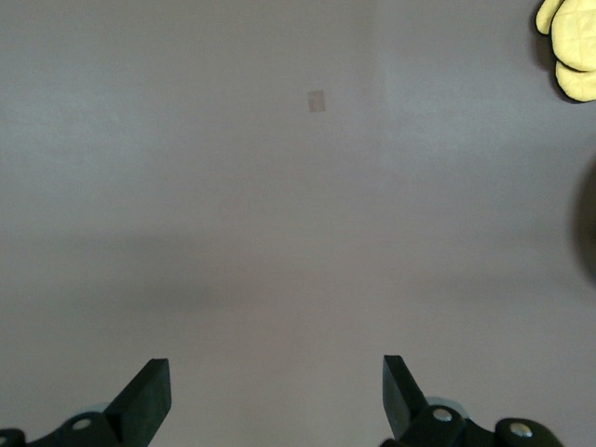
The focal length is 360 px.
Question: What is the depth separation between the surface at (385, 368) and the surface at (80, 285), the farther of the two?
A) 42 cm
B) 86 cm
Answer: A

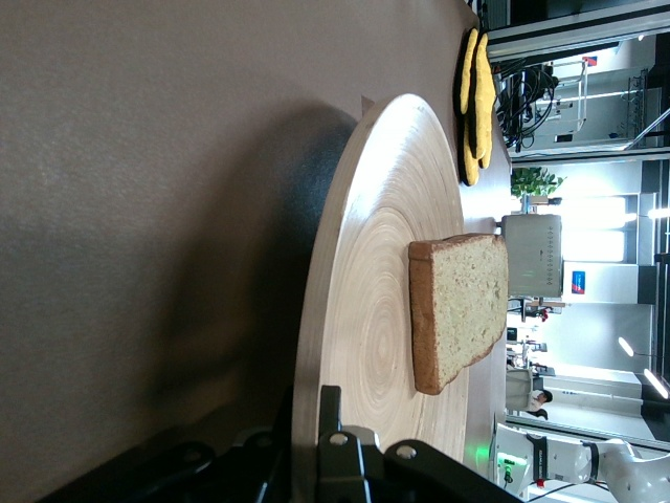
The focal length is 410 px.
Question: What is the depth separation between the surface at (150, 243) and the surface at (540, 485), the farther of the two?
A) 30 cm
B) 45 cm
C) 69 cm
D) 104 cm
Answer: D

